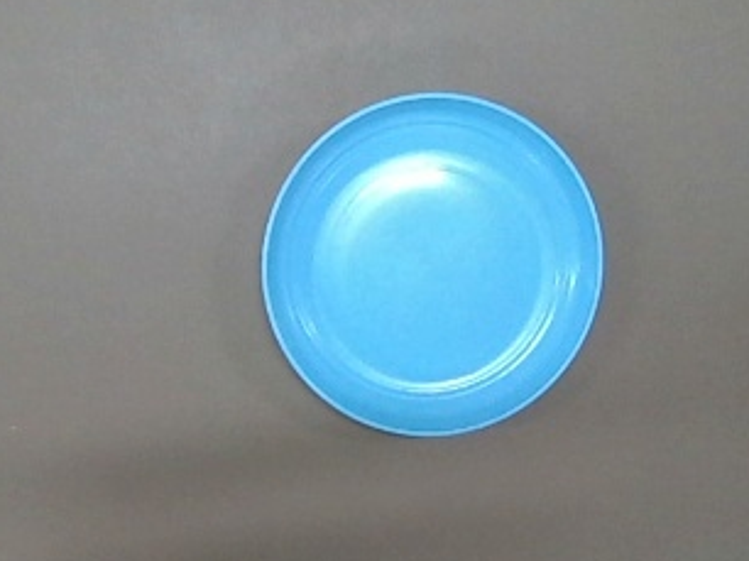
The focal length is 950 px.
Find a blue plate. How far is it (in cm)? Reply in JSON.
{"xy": [432, 268], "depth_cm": 56.4}
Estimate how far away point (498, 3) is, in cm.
54.8
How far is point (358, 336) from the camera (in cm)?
56.9
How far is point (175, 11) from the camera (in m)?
0.547
